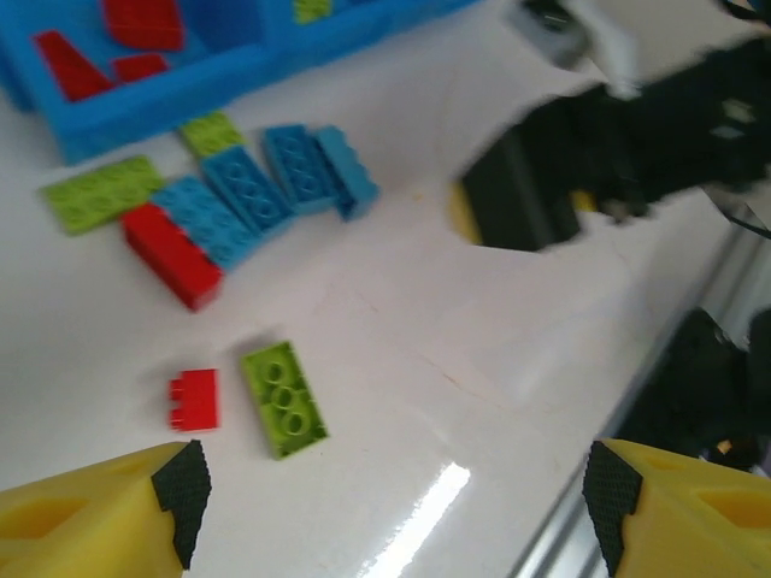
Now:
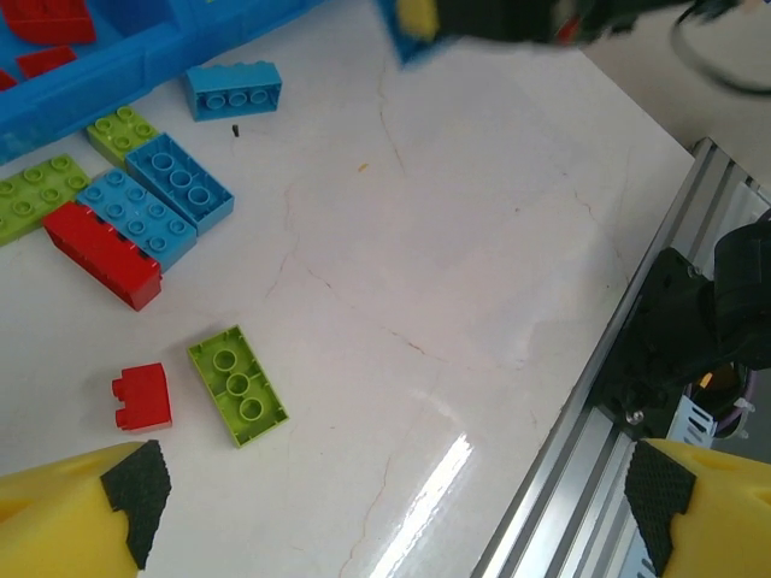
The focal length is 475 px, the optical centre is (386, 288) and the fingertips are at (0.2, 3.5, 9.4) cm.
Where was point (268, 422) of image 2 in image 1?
[308, 438]
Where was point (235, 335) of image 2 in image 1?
[285, 349]
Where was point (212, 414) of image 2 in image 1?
[256, 423]
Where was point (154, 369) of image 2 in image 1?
[210, 373]
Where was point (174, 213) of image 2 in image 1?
[239, 223]
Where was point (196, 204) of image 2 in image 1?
[261, 215]
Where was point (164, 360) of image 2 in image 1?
[219, 366]
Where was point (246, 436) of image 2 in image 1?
[287, 449]
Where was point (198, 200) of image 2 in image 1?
[262, 212]
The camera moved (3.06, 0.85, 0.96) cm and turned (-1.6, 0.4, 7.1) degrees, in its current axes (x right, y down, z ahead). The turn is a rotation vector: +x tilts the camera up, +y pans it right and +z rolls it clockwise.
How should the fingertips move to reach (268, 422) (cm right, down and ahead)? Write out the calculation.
Match in image 1: (308, 438)
Lens distortion: small
With the camera's turn undone = (308, 438) rotated by (1.6, -0.4, -7.1) degrees = (323, 432)
Shift in x = 323 − 268 = 55 px
Pixels from centre = 323 − 386 = -63 px
Depth = (focal length × move right − pixels from centre × move ahead) ÷ shift = (475 × 3.06 − (-63) × 0.96) ÷ 55 = (1453.5 − (-60.48)) ÷ 55 = 1513.98 ÷ 55 = 27.5 cm
Right of the camera = (x − centre x) × depth ÷ focal length = (268 − 386) × 27.5 ÷ 475 = -6.8 cm
Down from the camera = (y − centre y) × depth ÷ focal length = (422 − 288) × 27.5 ÷ 475 = 7.8 cm
Offset = (right, down, depth) − fingertips = (-6.8, 7.8, 27.5) − (0.2, 3.5, 9.4) = (-7.0, 4.3, 18.1) cm
Would closing now pinch that exact spot? no
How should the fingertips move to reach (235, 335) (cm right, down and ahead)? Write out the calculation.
Match in image 1: (285, 349)
Lens distortion: small
With the camera's turn undone = (285, 349) rotated by (1.6, -0.4, -7.1) degrees = (289, 348)
Shift in x = 289 − 235 = 54 px
Pixels from centre = 289 − 386 = -97 px
Depth = (focal length × move right − pixels from centre × move ahead) ÷ shift = (475 × 3.06 − (-97) × 0.96) ÷ 54 = (1453.5 − (-93.12)) ÷ 54 = 1546.62 ÷ 54 = 28.6 cm
Right of the camera = (x − centre x) × depth ÷ focal length = (235 − 386) × 28.6 ÷ 475 = -9.1 cm
Down from the camera = (y − centre y) × depth ÷ focal length = (335 − 288) × 28.6 ÷ 475 = 2.8 cm
Offset = (right, down, depth) − fingertips = (-9.1, 2.8, 28.6) − (0.2, 3.5, 9.4) = (-9.3, -0.7, 19.2) cm
Would closing now pinch that exact spot? no
